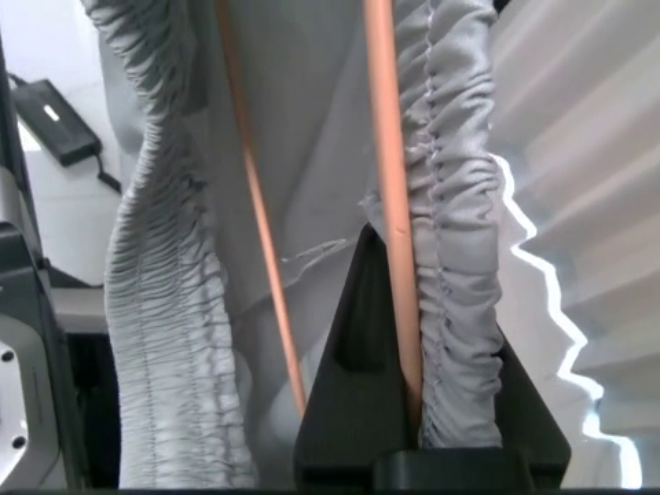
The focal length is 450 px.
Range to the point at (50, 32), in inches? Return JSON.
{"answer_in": 47.4}

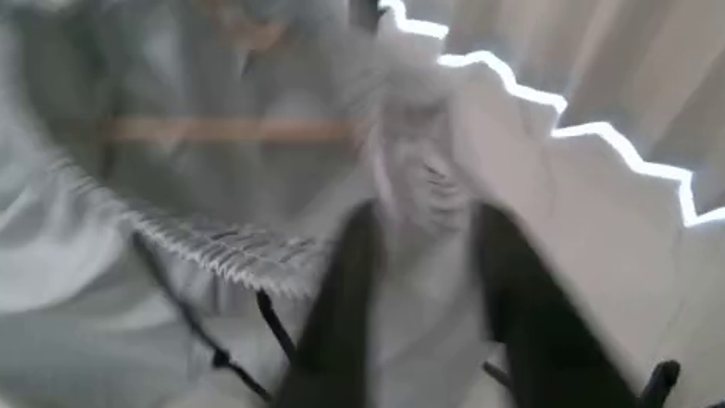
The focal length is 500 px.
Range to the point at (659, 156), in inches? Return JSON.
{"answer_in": 50.7}

